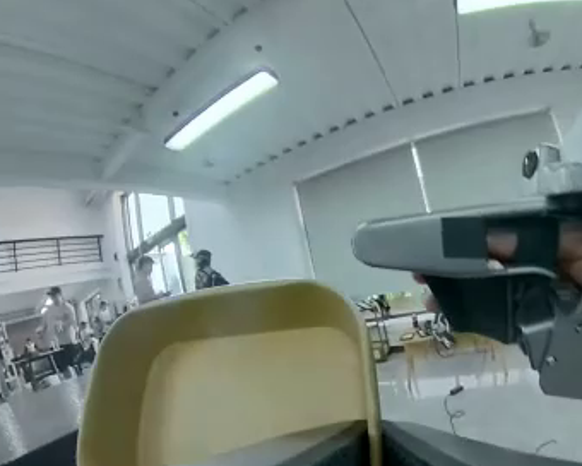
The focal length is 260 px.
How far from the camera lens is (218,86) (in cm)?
255.9

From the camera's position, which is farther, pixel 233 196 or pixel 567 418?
pixel 233 196

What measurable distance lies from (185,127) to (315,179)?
2.235 metres

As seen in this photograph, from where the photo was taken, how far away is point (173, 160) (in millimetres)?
3708

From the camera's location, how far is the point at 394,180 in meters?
3.571

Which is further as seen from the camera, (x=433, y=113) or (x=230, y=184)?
(x=230, y=184)

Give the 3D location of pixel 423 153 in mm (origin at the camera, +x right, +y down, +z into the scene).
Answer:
(1782, -1204, 3349)

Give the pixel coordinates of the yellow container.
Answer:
(226, 394)

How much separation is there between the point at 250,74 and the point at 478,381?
129.50 inches

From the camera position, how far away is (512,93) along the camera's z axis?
2.511 meters

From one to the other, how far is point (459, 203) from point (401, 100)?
1.595 meters

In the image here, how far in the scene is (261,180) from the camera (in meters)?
4.538

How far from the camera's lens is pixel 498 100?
2617 millimetres

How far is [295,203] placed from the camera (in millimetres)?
4234

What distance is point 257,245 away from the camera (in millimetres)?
4637

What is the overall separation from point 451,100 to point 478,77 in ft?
1.523

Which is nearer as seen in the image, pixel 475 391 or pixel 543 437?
pixel 543 437

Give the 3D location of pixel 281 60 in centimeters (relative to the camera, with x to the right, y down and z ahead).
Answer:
(-15.9, -160.3, 235.8)
